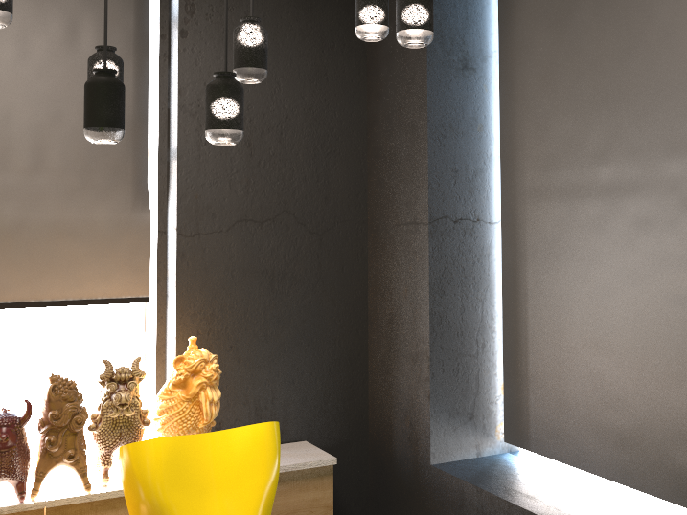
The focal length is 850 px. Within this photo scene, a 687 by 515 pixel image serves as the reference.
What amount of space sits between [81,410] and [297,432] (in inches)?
50.4

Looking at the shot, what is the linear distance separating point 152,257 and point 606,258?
2.42 m

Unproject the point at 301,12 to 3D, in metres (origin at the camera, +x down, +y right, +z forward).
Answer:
(-1.38, -0.24, 4.70)

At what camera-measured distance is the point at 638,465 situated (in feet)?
11.9

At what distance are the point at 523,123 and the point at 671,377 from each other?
149 centimetres

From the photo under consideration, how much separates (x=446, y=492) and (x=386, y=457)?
0.62 metres

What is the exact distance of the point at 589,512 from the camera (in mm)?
3576

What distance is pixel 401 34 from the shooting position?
79.9ft

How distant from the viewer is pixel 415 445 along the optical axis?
4471 mm

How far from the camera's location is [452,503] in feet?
13.6

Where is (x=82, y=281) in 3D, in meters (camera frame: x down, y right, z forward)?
(0.12, -1.34, 4.47)

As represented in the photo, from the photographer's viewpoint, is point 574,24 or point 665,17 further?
point 574,24

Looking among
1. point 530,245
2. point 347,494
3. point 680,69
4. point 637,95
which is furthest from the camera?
point 347,494

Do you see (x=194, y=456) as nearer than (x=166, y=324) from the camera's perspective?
Yes

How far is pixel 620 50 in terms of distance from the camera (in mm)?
3605

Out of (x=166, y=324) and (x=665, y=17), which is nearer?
(x=665, y=17)

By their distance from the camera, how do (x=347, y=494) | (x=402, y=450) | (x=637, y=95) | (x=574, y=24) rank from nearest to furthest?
(x=637, y=95) → (x=574, y=24) → (x=402, y=450) → (x=347, y=494)

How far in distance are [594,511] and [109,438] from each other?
214 cm

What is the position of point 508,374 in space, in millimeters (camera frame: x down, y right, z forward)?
(607, 858, 4436)

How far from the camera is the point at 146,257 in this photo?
460 centimetres

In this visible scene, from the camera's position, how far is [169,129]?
4584mm

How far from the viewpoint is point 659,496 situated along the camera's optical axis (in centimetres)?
351

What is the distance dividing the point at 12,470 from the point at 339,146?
2.31 metres
